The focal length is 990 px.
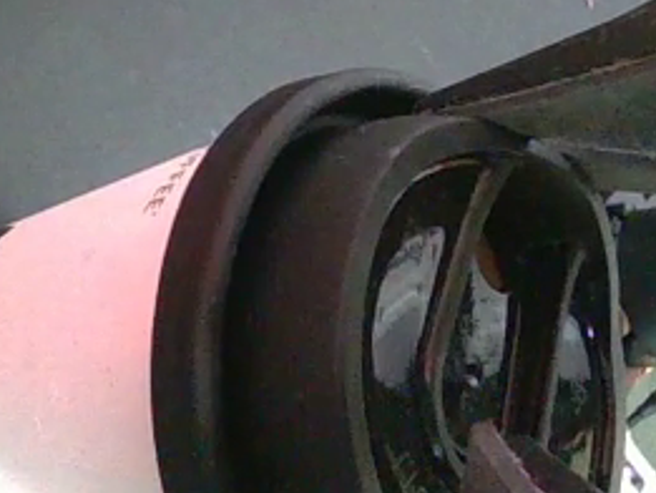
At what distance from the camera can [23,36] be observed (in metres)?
0.226

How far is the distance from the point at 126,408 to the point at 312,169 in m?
0.038

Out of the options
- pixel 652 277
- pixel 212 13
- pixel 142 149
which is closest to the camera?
pixel 142 149

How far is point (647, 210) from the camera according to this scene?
0.416m

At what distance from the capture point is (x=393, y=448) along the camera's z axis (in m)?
0.119

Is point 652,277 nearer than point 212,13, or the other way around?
point 212,13

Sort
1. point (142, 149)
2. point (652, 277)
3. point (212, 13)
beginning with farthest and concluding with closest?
point (652, 277) > point (212, 13) > point (142, 149)

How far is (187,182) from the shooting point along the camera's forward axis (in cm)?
13.2

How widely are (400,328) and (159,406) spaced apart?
3.1 cm

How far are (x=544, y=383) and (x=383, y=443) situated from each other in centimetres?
3.9

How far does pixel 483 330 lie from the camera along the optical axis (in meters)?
0.144

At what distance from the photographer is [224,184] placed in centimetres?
11.9

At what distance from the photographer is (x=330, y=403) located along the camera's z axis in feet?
0.362

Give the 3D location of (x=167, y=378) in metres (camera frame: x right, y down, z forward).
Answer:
(-0.019, 0.015, 0.115)

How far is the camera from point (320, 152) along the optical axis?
127 millimetres

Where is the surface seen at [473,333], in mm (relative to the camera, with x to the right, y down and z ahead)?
(20, 12, 141)

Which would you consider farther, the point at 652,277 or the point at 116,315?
the point at 652,277

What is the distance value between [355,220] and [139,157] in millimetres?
147

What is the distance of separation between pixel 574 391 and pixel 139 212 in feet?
0.232

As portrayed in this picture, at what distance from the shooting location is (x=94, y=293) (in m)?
0.134

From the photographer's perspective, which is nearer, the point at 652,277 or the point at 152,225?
the point at 152,225

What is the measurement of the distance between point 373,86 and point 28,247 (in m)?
0.063

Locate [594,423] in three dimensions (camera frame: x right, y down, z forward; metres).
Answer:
(0.039, 0.026, 0.157)
